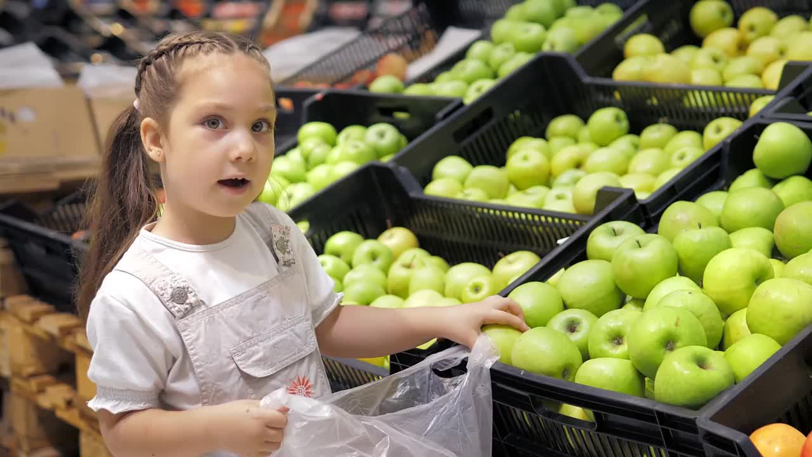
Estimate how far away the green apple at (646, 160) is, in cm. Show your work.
Edge pixels: (628, 163), (669, 163)
Real size ~ 11.2 cm
Size in the image = 669 - 628 = 41 px
Focal length ~ 870 px
Distance from the camera = focal length * real size / size in the image = 870 * 11.2 / 41 = 237.7 cm
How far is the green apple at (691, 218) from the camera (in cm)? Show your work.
Edge pixels: (657, 233), (715, 215)
Real size ~ 13.0 cm
Size in the image = sqrt((715 - 657)**2 + (233 - 215)**2) = 61 px
Distance from the camera = focal length * real size / size in the image = 870 * 13.0 / 61 = 185.4 cm
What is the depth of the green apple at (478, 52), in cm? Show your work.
Edge pixels: (467, 50), (493, 50)
Real size ~ 10.4 cm
Size in the image = 493 - 467 = 26 px
Distance from the camera = focal length * real size / size in the image = 870 * 10.4 / 26 = 348.0 cm
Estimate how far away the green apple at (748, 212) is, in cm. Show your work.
Edge pixels: (721, 210), (783, 209)
Real size ~ 13.0 cm
Size in the image = sqrt((783 - 721)**2 + (210 - 209)**2) = 62 px
Distance from the camera = focal length * real size / size in the image = 870 * 13.0 / 62 = 182.4 cm
